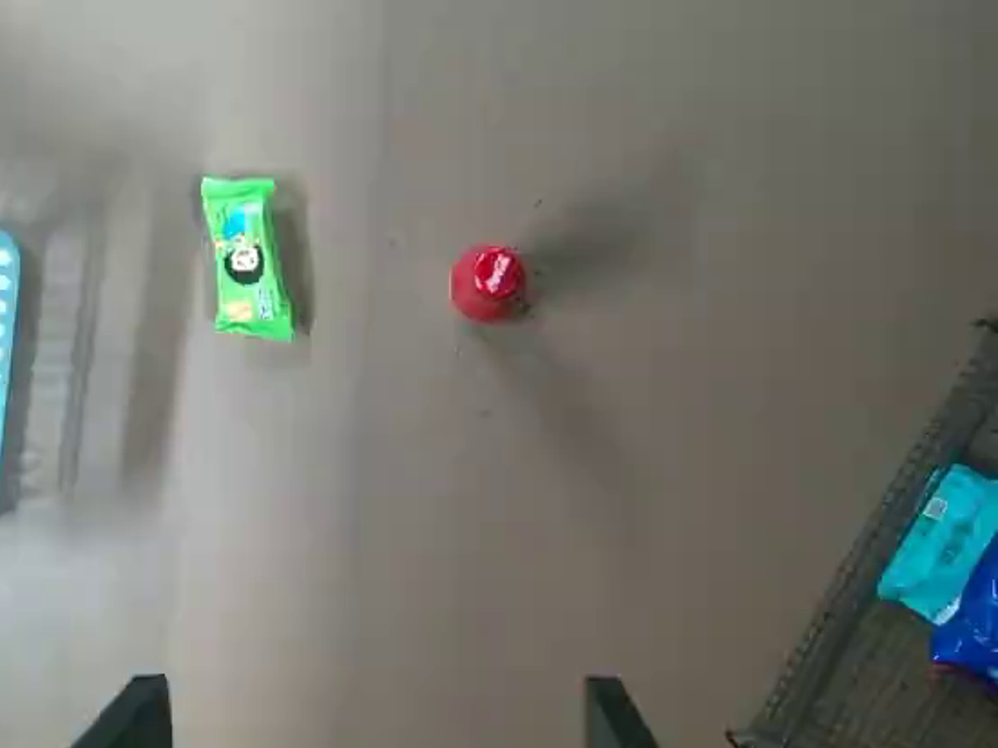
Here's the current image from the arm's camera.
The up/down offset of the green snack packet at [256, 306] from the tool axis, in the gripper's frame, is 4 inches up.
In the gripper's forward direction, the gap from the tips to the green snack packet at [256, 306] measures 16 inches.
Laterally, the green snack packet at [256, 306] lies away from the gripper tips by 5 inches to the left.
